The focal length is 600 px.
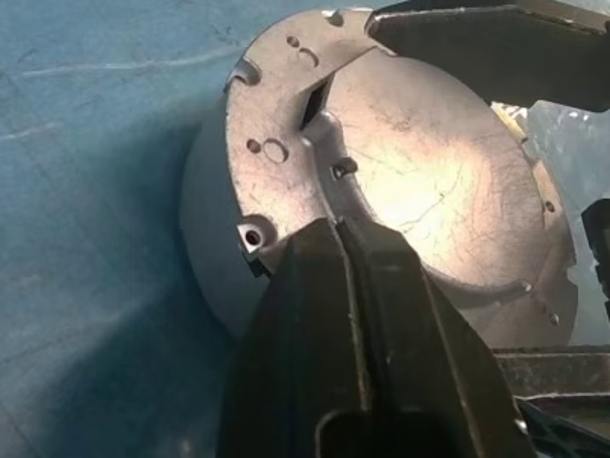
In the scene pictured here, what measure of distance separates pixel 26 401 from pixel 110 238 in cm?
3.7

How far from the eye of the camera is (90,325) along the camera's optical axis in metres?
0.115

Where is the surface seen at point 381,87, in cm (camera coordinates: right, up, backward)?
(1.6, 3.1, -13.2)

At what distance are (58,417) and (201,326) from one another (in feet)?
0.114

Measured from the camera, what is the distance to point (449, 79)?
14.3 centimetres

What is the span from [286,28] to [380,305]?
3.29 inches

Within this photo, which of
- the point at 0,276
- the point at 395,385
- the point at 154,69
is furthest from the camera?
the point at 154,69

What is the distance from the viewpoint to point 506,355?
0.306 ft

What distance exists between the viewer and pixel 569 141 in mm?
279

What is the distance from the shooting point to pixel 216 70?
0.168 m

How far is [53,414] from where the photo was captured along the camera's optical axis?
104 mm

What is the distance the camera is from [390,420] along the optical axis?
0.204 ft

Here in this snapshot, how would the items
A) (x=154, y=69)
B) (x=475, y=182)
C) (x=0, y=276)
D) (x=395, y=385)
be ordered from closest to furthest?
(x=395, y=385) < (x=0, y=276) < (x=475, y=182) < (x=154, y=69)

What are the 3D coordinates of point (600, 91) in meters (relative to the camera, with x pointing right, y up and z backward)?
(0.073, 0.034, -0.152)

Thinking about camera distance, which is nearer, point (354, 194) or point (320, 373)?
point (320, 373)

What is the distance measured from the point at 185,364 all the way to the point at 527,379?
6.5 centimetres

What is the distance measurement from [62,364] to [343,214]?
5.9 centimetres

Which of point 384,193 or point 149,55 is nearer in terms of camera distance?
point 384,193

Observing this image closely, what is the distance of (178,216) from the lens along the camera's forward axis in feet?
0.454

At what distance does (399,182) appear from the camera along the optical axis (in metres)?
0.122

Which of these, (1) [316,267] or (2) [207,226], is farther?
(2) [207,226]

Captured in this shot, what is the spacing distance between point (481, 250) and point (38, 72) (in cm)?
10.5

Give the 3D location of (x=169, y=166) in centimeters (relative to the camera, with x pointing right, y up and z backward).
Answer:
(-3.3, 1.5, -14.3)
